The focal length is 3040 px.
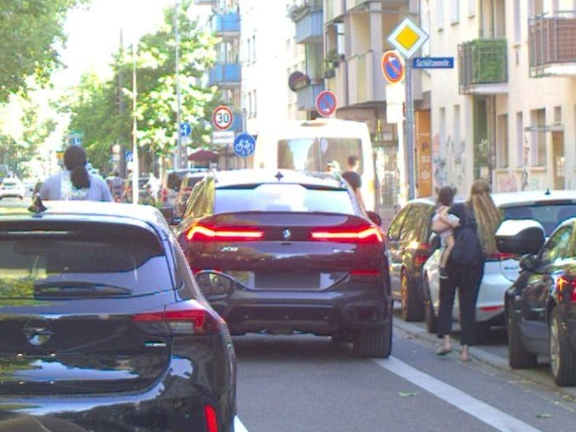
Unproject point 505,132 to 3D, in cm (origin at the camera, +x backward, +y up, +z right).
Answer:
(-7503, 203, 532)

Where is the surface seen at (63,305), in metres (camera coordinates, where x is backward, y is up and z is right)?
(-12.35, -0.36, -0.91)

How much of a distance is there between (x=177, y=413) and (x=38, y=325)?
67 centimetres

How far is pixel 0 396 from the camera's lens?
12.1 m

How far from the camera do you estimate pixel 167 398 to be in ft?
40.6

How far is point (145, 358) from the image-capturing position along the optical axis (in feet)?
40.5

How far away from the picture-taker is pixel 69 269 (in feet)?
41.3

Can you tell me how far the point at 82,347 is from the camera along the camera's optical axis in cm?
1229

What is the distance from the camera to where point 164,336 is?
12.4m

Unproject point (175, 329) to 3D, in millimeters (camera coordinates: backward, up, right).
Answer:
(-12296, -458, -456)

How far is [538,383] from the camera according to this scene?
24.2m

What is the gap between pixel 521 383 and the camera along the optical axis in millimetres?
23981

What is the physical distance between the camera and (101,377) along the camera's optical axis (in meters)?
12.2
